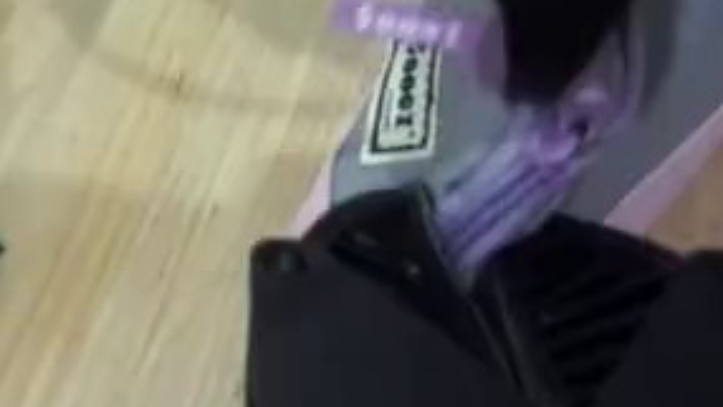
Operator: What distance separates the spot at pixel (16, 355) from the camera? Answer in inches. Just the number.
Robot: 10
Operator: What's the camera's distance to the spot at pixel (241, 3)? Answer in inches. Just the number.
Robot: 12
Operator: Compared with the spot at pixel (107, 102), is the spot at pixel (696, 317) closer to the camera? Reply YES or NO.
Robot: YES
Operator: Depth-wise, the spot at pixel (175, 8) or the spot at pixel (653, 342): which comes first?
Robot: spot at pixel (653, 342)
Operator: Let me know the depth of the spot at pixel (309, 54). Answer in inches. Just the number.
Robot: 12
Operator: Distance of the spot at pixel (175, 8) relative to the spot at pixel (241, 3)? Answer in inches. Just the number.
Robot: 1
